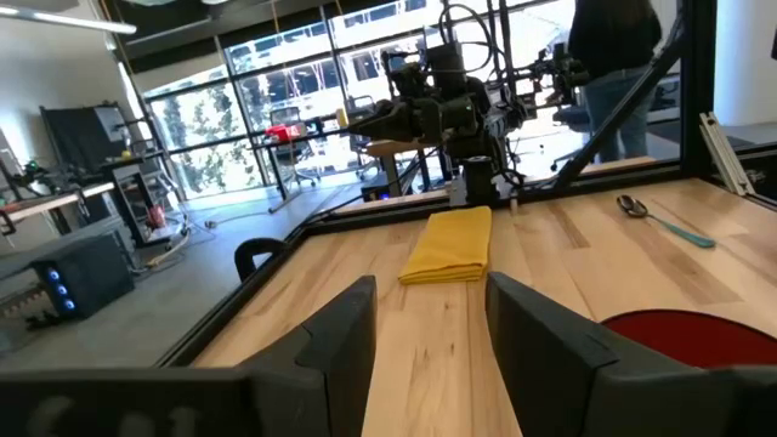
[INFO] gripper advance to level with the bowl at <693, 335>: 0.12 m
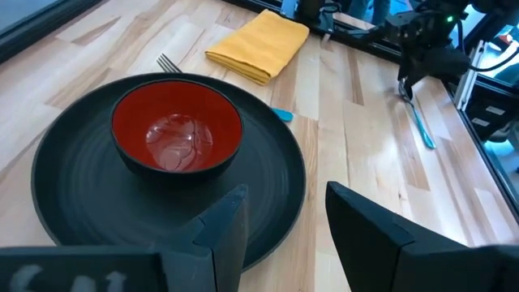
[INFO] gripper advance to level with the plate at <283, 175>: 0.18 m
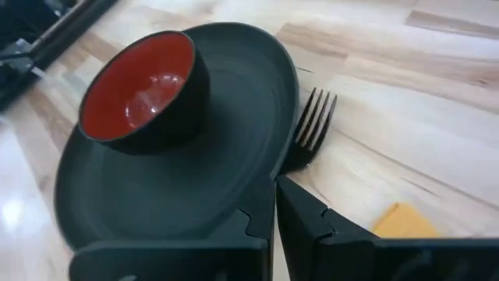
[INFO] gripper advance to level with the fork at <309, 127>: 0.10 m
